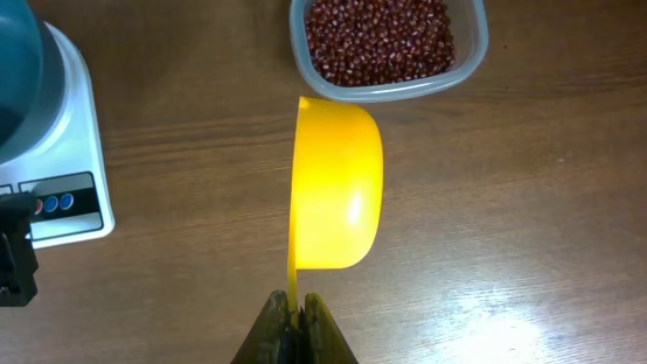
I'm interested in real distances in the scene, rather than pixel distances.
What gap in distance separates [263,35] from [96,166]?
20.5 cm

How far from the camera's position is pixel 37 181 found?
0.33 m

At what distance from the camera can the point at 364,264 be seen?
0.38 meters

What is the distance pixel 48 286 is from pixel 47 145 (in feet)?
0.45

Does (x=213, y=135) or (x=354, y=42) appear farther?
(x=213, y=135)

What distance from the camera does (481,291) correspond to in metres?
0.39

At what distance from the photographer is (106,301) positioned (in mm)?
354

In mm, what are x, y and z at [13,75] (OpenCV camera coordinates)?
(-277, -96, 317)

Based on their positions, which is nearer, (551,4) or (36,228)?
(36,228)

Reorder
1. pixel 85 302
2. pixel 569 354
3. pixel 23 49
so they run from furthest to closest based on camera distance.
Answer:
pixel 569 354
pixel 85 302
pixel 23 49

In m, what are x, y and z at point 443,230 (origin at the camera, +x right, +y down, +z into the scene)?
(0.119, 0.048, 0.389)

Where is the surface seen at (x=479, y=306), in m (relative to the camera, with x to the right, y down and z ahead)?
(0.155, 0.124, 0.390)

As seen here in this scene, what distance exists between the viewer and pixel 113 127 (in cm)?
36.0

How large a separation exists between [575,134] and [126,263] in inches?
18.57

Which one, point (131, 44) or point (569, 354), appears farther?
point (569, 354)

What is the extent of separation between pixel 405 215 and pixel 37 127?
0.33 metres

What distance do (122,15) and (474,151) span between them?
0.38 m

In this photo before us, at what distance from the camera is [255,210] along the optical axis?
37.1cm

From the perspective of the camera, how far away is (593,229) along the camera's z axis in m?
0.40

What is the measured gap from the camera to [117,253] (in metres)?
0.36

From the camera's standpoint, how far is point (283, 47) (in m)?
0.38

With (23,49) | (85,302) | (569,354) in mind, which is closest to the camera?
(23,49)

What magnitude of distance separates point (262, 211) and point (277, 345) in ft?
1.01
